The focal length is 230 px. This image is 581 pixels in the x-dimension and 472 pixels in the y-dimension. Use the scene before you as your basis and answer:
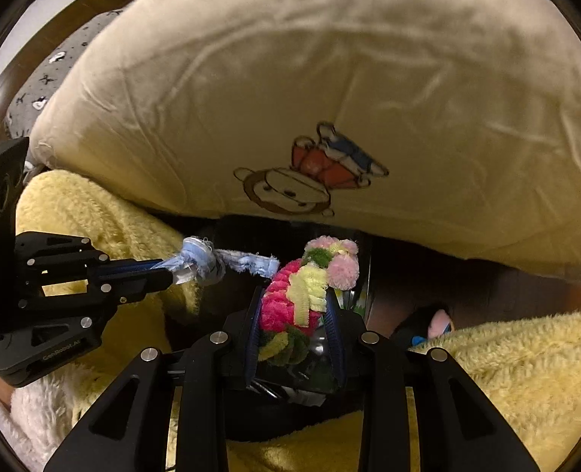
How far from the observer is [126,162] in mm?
175

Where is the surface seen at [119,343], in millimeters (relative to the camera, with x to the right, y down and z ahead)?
(-170, 107, 167)

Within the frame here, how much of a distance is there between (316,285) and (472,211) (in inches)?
4.30

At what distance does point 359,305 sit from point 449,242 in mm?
111

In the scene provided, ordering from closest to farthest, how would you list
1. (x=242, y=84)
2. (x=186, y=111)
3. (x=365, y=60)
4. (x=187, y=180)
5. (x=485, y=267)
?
1. (x=365, y=60)
2. (x=242, y=84)
3. (x=186, y=111)
4. (x=187, y=180)
5. (x=485, y=267)

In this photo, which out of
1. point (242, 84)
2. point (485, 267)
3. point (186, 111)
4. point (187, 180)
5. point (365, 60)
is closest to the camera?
point (365, 60)

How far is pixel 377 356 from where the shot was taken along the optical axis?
0.07 m

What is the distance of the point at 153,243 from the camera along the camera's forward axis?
0.27 m

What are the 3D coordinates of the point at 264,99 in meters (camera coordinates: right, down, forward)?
(-0.012, -0.064, 0.095)

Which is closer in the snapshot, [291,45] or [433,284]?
[291,45]

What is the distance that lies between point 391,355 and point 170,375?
0.08 meters

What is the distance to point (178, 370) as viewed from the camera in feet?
0.21

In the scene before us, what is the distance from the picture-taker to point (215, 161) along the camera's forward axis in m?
0.15

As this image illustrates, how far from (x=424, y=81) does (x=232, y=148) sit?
115 mm

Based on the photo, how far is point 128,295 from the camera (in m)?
0.11

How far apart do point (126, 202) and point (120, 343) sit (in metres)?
0.19

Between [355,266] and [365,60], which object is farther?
[355,266]

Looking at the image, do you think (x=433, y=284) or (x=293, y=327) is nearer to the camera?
(x=293, y=327)

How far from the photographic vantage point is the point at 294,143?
122 mm

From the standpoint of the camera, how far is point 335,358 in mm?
76

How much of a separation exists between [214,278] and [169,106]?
0.13 metres

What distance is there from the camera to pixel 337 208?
0.18 meters

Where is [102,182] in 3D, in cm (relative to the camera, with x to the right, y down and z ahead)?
(-24.9, -7.2, 22.8)
